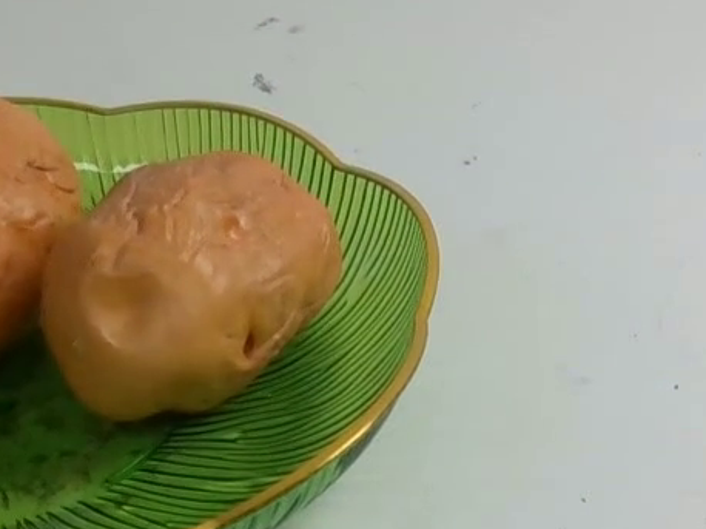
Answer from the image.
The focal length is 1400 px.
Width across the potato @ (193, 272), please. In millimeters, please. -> 61 mm.
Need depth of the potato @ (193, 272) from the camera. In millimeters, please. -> 357 mm.
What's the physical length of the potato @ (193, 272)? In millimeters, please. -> 87 mm.
